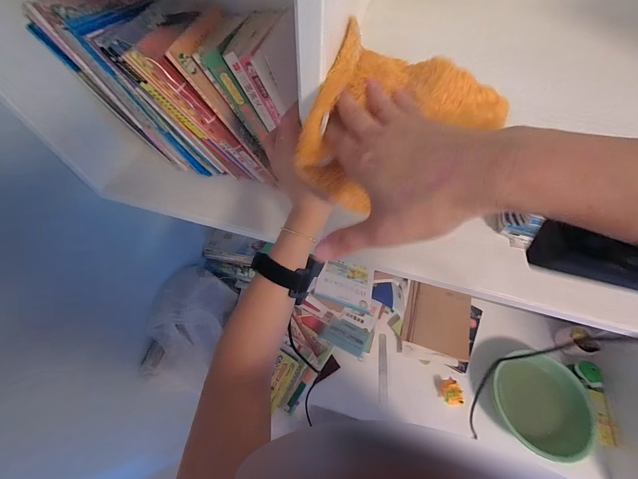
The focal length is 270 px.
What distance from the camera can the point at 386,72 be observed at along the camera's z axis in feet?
0.804

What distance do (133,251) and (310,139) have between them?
2.094ft

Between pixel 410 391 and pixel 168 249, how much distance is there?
88.0cm

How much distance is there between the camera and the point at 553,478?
0.741 meters

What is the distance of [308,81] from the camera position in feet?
0.735

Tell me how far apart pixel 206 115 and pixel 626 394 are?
127.8 centimetres

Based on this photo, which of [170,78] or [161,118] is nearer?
[170,78]

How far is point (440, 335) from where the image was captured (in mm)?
944

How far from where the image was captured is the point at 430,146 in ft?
0.500

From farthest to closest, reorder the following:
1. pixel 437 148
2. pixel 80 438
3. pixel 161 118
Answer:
pixel 80 438, pixel 161 118, pixel 437 148

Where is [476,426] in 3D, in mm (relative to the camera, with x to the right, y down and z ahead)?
(494, 585, 852)

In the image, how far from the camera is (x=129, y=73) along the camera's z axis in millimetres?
394

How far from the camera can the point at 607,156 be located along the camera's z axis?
0.366 ft

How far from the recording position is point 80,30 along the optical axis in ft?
1.246

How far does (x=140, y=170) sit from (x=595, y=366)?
139.1cm

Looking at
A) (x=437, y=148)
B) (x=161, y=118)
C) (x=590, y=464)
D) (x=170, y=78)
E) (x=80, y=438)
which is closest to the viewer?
(x=437, y=148)

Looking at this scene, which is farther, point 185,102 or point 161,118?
point 161,118

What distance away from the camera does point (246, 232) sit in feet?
1.623

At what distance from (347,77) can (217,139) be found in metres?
0.305

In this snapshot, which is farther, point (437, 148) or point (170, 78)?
point (170, 78)

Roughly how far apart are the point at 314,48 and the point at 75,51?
37.9 cm

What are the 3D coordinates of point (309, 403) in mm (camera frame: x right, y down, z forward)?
(-31, 526, 873)

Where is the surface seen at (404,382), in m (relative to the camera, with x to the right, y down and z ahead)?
(0.285, 0.478, 0.909)
